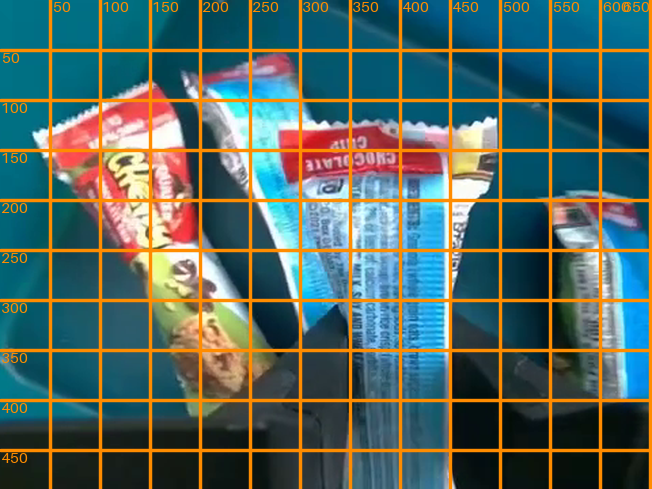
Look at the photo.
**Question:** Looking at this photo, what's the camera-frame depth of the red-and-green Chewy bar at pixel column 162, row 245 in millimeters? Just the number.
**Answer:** 143

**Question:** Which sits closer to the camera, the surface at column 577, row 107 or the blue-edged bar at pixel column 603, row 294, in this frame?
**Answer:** blue-edged bar at pixel column 603, row 294

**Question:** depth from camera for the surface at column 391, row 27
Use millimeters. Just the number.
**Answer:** 169

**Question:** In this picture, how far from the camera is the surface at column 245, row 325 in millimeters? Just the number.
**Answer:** 146

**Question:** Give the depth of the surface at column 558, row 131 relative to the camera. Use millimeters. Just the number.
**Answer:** 166

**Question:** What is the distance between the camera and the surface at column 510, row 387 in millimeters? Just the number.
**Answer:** 66

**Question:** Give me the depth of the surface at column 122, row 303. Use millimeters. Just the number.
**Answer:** 171

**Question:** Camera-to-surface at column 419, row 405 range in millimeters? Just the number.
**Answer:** 81

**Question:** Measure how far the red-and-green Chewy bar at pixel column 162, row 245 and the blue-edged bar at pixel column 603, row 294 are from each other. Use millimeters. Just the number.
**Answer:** 139

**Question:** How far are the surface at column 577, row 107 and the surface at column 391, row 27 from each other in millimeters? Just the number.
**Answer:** 74

